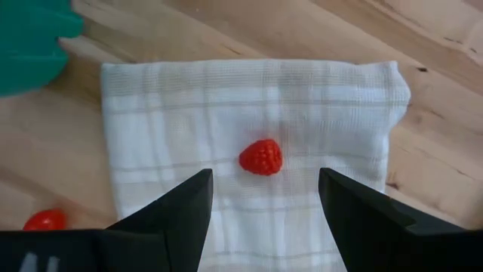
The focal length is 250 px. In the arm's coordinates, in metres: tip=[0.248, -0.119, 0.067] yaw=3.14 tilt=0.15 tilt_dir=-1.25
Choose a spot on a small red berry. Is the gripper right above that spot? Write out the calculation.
Small red berry: at (261, 157)
Going straight down, the gripper lands at: (266, 150)
Offset right in the image ≈ -0.003 m
Offset up in the image ≈ -0.005 m
Image right, in the arm's axes = (cos(yaw), sin(yaw)) = (cos(3.14), sin(3.14)) = (-1.000, 0.002)
Image up, in the arm's axes = (-sin(yaw), cos(yaw)) = (-0.002, -1.000)
Move = offset right * image right + offset up * image up = -0.003 * (-1.000, 0.002) + (-0.005) * (-0.002, -1.000) = (0.003, 0.005) m
Goal = tip + move = (0.248, -0.119) + (0.003, 0.005) = (0.251, -0.114) m
Length of the move = sqrt(0.003^2 + 0.005^2) = 0.006 m
Lined up (within 0.02 m)? 0.006 < 0.02, so yes
